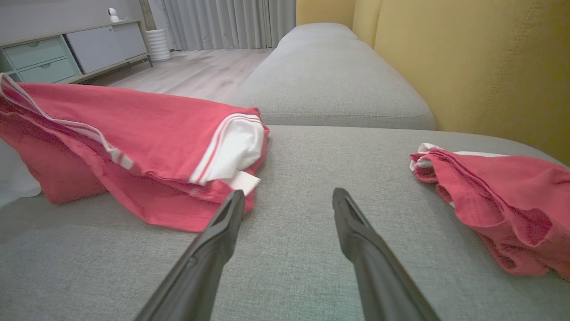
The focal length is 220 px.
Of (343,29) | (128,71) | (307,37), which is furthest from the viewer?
(128,71)

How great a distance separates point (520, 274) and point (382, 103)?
449 millimetres

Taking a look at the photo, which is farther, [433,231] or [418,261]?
[433,231]

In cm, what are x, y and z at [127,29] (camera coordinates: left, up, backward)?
(166.2, 157.0, -222.5)

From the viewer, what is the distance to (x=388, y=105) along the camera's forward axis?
20.31 inches

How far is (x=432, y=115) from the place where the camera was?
525 mm

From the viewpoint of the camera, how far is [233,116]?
0.261 metres

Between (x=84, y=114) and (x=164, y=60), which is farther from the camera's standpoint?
(x=164, y=60)

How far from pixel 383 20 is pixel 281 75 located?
88.5cm

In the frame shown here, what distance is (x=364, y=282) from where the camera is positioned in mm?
68

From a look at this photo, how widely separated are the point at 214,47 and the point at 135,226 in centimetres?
399.3

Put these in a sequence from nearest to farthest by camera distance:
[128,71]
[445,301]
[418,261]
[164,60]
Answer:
[445,301] < [418,261] < [128,71] < [164,60]

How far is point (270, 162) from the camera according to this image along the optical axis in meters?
0.282

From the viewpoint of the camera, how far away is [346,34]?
58.38 inches

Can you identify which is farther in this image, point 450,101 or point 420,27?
point 420,27

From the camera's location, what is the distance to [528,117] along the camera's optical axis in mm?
409

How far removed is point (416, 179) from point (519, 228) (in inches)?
4.45

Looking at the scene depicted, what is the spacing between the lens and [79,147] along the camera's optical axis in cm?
20.9

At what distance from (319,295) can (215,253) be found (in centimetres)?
11.1

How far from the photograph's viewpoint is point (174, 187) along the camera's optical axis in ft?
0.722

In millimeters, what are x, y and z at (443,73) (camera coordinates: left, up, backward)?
(-406, 270, -548)

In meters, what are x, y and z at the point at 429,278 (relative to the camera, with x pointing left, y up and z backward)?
(-0.110, -0.076, -0.163)

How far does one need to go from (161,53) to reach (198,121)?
3393mm
